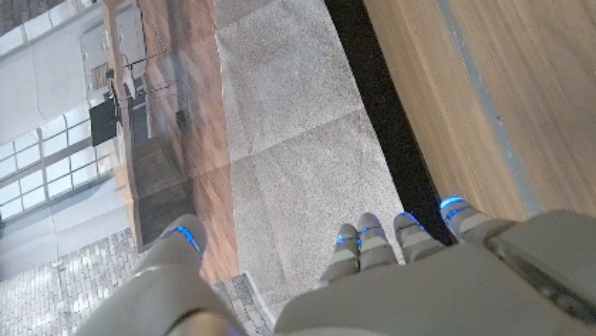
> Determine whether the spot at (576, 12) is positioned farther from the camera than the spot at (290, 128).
nope
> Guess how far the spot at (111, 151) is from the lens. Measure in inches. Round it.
23 in
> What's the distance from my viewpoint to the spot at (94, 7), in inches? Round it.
26 in
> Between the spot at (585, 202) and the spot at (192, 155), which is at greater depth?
the spot at (192, 155)
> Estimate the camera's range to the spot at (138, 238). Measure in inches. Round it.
21 in
